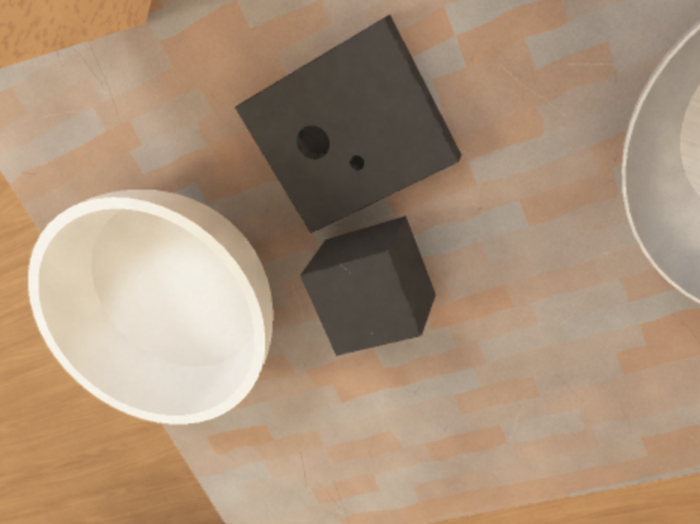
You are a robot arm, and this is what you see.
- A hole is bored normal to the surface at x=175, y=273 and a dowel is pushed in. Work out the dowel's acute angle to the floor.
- 90°
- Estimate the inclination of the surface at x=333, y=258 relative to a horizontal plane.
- 90°
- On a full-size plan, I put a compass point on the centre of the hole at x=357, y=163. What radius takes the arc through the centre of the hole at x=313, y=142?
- 2 centimeters
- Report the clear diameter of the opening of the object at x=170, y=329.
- 10 centimeters
